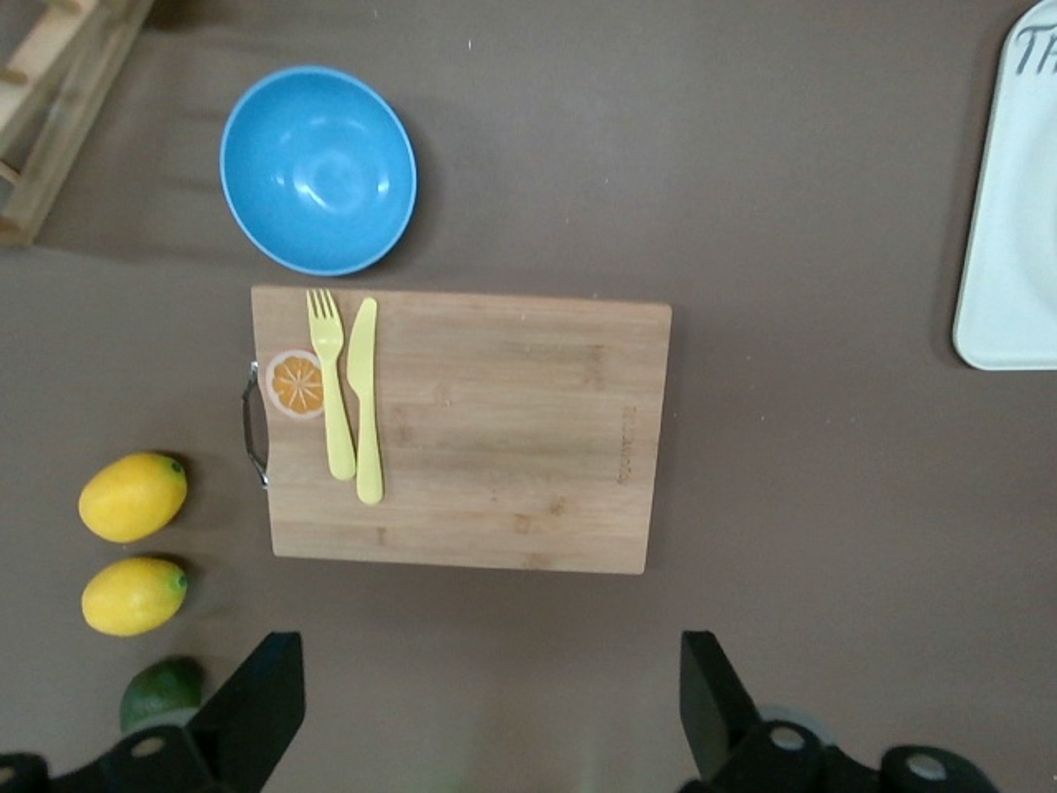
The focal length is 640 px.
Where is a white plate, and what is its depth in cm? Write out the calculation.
Location: (1008, 304)
Opposite edges: (1004, 45), (1004, 369)
Size in the image = 369 − 45 = 324 px
True size ≈ 23.9 cm
Distance = focal length × true size / size in the image = 640 × 23.9 / 324 = 47.2 cm
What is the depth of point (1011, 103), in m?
0.464
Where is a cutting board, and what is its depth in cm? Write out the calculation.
Location: (519, 403)
Opposite edges: (267, 419), (658, 439)
Size in the image = √((658 − 267)² + (439 − 419)²) = 392 px
True size ≈ 32.2 cm
Distance = focal length × true size / size in the image = 640 × 32.2 / 392 = 52.6 cm
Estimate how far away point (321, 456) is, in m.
0.534
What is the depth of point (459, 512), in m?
0.548
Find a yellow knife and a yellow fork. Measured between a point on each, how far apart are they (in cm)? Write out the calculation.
Yellow knife: at (360, 339), depth ≈ 50.3 cm
Yellow fork: at (324, 321), depth ≈ 49.8 cm
Gap in the image plane ≈ 3.0 cm
Depth gap = 50.3 − 49.8 = 0.5 cm
Distance = √(gap in the image plane² + depth gap²) = √(3.0² + 0.5²) = 3.0 cm
